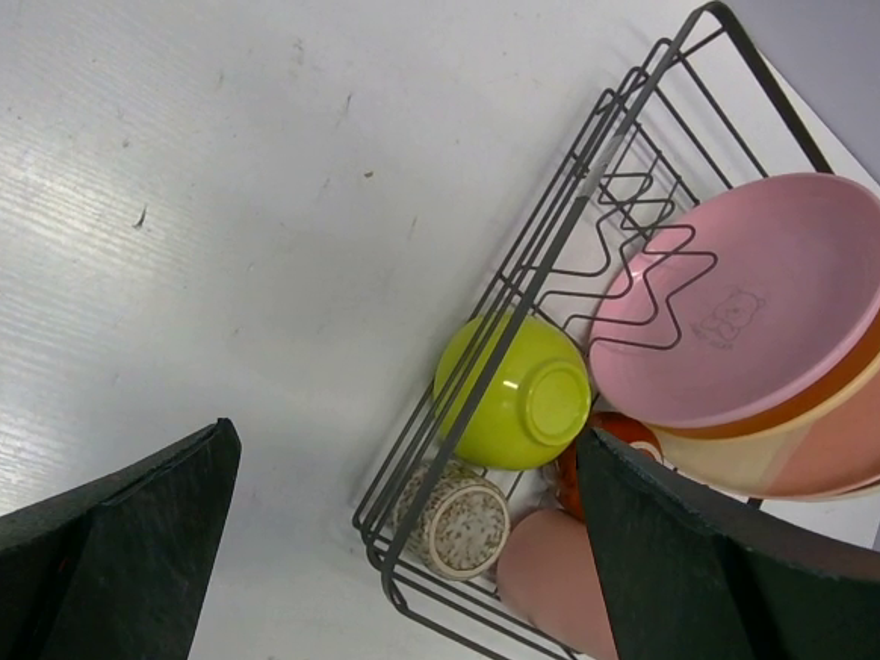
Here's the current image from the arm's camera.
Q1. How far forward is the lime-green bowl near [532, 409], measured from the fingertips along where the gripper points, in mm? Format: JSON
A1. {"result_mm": 127}

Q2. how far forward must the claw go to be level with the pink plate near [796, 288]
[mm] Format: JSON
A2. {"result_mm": 202}

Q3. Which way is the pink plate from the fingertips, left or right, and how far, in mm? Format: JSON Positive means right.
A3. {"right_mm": 240}

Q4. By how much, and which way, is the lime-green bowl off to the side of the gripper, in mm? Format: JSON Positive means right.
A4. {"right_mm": 67}

